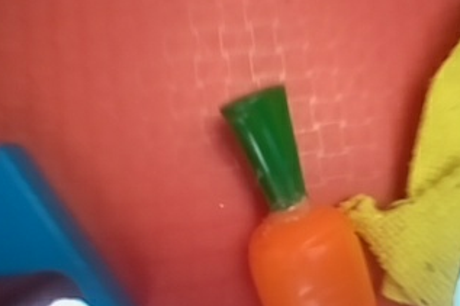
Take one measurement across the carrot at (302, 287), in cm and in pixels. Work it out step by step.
Physical span ≈ 2.8 cm
Edges: (262, 301), (366, 267)
Span in pixels = √((366 − 262)² + (301 − 267)²) = 109 px
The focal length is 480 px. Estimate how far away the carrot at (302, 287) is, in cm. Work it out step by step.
Distance = focal length × physical span ÷ span in pixels = 480 × 2.8 ÷ 109 = 12.3 cm
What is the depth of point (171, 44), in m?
0.140
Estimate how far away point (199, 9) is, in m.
0.142
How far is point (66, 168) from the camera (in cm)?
13.1
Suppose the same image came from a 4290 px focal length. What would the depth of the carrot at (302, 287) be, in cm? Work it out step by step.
Distance = focal length × physical span ÷ span in pixels = 4290 × 2.8 ÷ 109 = 110.2 cm
